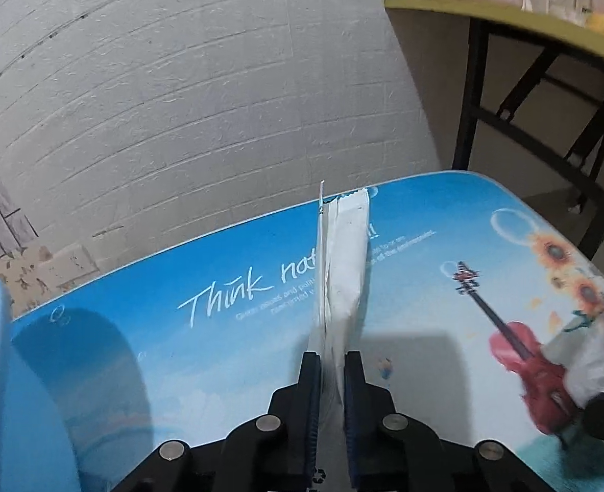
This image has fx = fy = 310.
- I'd like the distance from the camera to the spot at pixel (496, 219). (Unit: cm) Roughly is fine.
= 23
- I'd like the distance from the camera to the spot at pixel (341, 353). (Unit: cm) Roughly is fine.
= 11
- I'd like the distance from the camera to the spot at pixel (581, 275). (Unit: cm) Roughly is fine.
= 17
- I'd like the distance from the camera to the spot at pixel (90, 136). (Unit: cm) Roughly is fine.
= 51
- I'd like the distance from the camera to the spot at pixel (593, 228). (Unit: cm) Roughly is fine.
= 34
- I'd like the distance from the camera to the spot at pixel (164, 114). (Unit: cm) Roughly is fine.
= 55
- How far are the spot at pixel (164, 114) and the spot at pixel (581, 275) from each other in cm? Roughly is fine.
= 68
- The spot at pixel (224, 150) is how far from the camera in cm? Roughly is fine.
= 64
